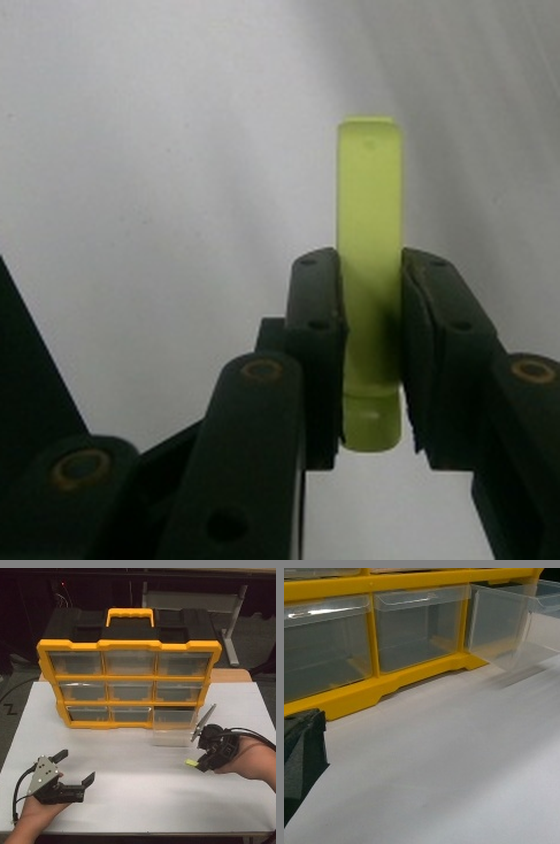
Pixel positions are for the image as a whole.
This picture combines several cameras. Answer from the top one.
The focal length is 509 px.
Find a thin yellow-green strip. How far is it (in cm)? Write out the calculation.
Pixel: (369, 234)
Edge pixels: (369, 117), (369, 451)
Size in the image = 451 − 117 = 334 px
Real size ≈ 6.1 cm
Depth = focal length × real size / size in the image = 509 × 6.1 / 334 = 9.3 cm
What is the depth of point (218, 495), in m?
0.050
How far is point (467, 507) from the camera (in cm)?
19.6
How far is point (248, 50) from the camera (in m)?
0.186
